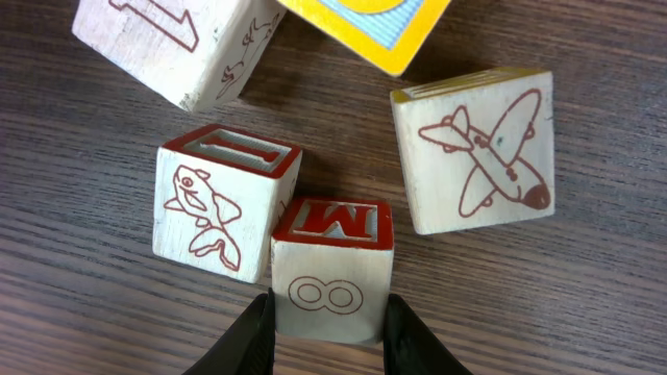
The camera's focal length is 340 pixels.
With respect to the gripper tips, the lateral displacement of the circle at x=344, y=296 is 0.004 m right.
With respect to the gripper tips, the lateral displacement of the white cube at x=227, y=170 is 0.023 m left.
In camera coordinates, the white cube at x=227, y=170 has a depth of 0.076 m.
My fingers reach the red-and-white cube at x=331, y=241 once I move 0.001 m right, 0.025 m up and 0.003 m back.
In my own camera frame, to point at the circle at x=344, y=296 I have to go up.
